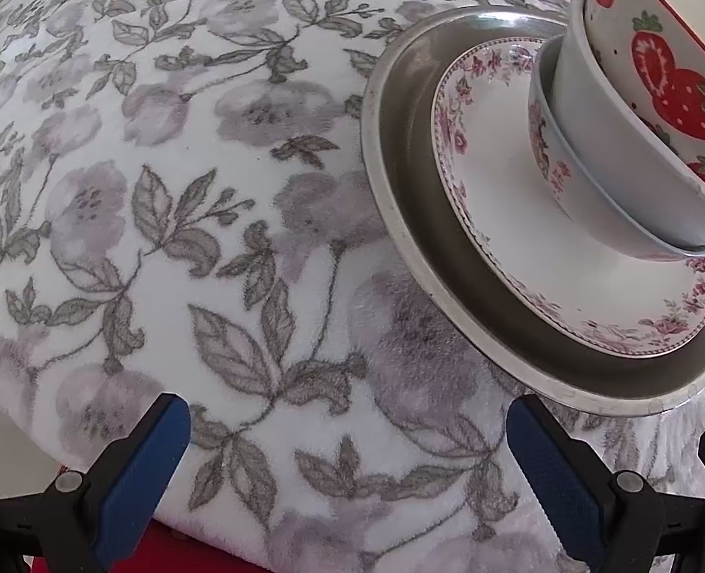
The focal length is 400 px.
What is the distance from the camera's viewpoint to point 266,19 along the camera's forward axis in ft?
0.822

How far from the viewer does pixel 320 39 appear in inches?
9.61

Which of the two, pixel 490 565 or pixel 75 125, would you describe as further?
pixel 75 125

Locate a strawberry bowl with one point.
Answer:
(692, 99)

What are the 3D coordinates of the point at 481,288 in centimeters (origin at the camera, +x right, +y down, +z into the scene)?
(4.6, 0.1, 13.7)

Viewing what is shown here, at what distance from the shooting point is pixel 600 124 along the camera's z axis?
96 mm

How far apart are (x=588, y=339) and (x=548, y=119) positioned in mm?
81

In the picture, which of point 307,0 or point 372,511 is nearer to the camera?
point 372,511

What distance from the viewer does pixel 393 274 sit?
0.195 meters

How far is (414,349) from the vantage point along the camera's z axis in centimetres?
18.5

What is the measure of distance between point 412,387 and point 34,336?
8.36 inches

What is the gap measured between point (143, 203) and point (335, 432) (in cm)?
16.2

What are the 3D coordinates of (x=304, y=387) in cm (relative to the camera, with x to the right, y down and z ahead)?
(-2.2, 4.6, 17.8)

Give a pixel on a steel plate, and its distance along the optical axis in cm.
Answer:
(412, 255), 13.6 cm

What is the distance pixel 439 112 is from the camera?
160mm

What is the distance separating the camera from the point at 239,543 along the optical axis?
0.500 ft

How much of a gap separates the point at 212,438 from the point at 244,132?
0.555 feet

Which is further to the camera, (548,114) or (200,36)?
(200,36)

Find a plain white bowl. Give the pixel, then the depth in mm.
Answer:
(607, 139), 97 mm

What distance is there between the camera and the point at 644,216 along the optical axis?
107 millimetres
